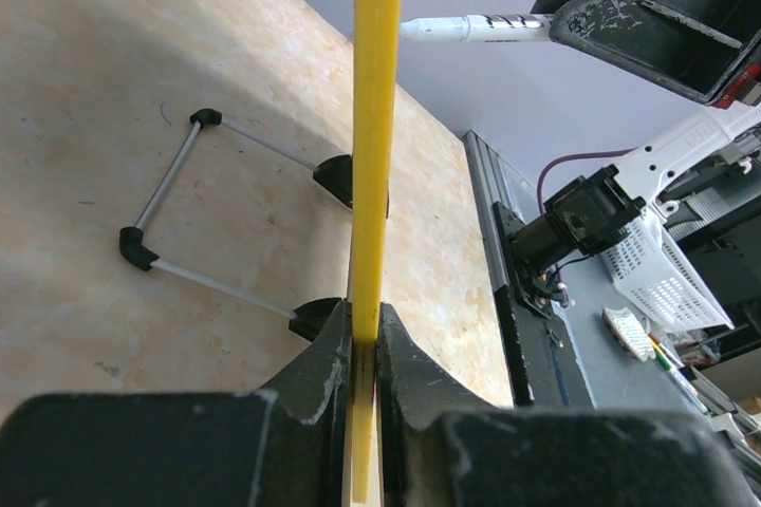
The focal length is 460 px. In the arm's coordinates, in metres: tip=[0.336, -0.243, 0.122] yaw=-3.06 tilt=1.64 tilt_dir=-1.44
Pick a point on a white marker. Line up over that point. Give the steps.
White marker: at (489, 26)
Going straight down, the gripper lands at: (225, 430)
Offset right in the picture ≈ 0.010 m
Offset up in the picture ≈ 0.106 m
Picture right, in the arm's axes = (cos(yaw), sin(yaw)) = (cos(-3.06), sin(-3.06)) = (-0.997, -0.082)
Picture up, in the arm's axes = (-sin(yaw), cos(yaw)) = (0.082, -0.997)
Move = offset right · picture right + offset up · picture up = 0.010 · (-0.997, -0.082) + 0.106 · (0.082, -0.997) = (-0.001, -0.107) m
Goal = tip + move = (0.336, -0.243) + (-0.001, -0.107) = (0.335, -0.350) m
Distance to move = √((-0.001)² + (-0.107)²) = 0.107 m
Lined up before the move (within 0.02 m)? 0.107 ≥ 0.02, so no
